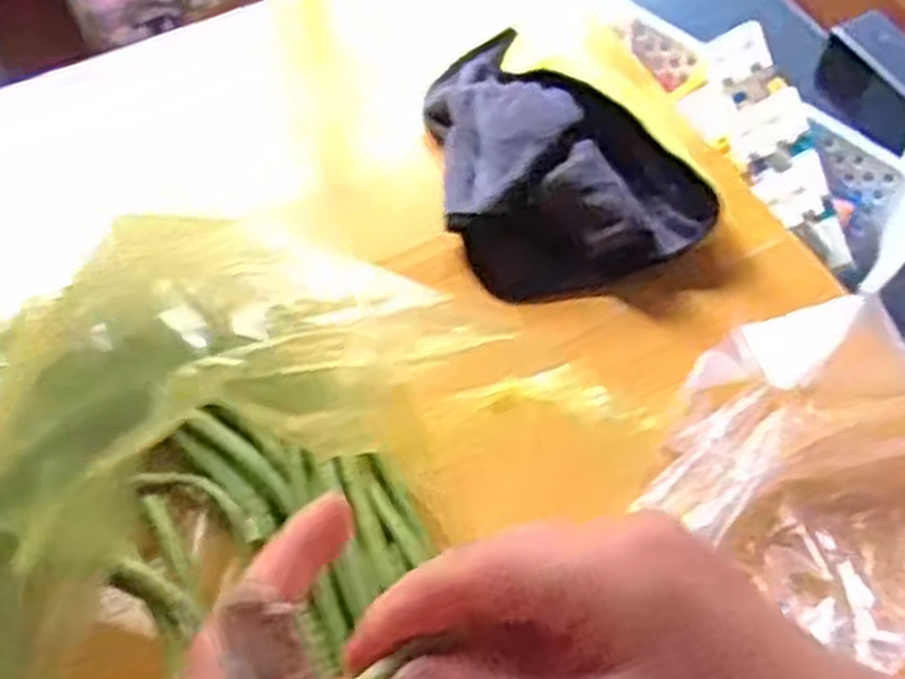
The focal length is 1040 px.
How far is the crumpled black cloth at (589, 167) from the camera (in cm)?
54.6
